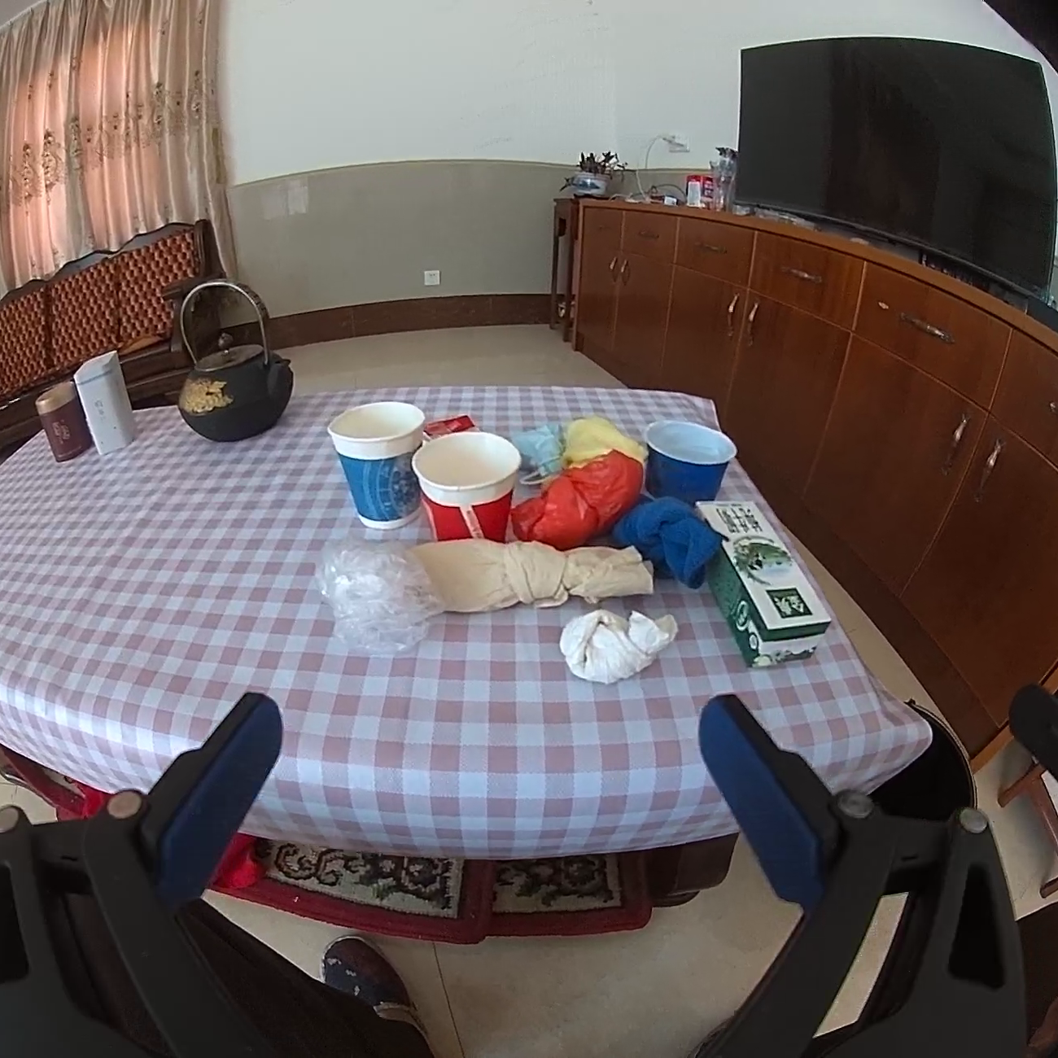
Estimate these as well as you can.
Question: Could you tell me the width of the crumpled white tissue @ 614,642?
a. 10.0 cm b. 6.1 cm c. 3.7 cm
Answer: c

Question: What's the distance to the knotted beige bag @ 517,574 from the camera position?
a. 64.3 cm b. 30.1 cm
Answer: b

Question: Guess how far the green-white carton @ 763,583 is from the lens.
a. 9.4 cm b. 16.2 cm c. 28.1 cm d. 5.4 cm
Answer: c

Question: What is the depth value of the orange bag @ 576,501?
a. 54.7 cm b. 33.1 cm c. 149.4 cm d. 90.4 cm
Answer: b

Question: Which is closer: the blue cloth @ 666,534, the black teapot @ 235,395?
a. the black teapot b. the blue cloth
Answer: b

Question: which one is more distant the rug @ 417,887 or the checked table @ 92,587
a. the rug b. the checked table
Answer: a

